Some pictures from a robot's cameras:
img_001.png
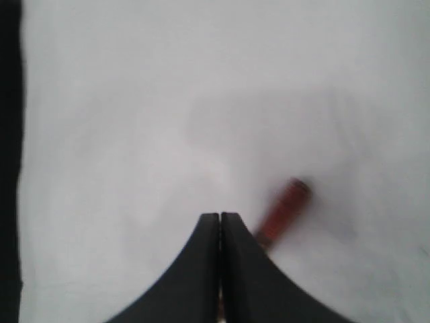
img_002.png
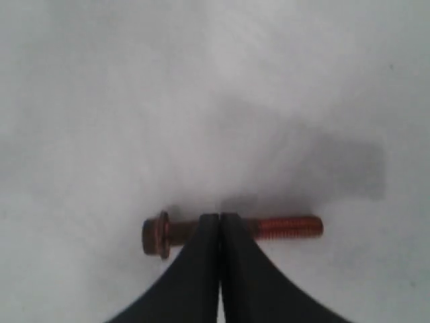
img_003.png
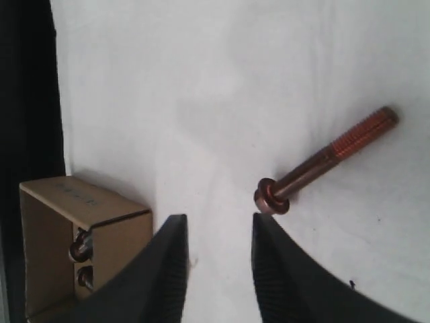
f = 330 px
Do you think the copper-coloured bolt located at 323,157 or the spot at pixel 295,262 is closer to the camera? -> The spot at pixel 295,262.
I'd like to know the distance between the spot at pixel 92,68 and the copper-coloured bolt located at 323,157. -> Around 237 mm.
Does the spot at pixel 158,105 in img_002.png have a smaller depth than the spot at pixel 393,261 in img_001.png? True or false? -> False.
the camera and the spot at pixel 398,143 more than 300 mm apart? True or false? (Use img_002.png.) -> False.
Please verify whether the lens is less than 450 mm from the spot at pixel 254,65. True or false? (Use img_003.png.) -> True.
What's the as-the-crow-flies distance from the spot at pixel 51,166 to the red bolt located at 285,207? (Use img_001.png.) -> Around 202 mm.
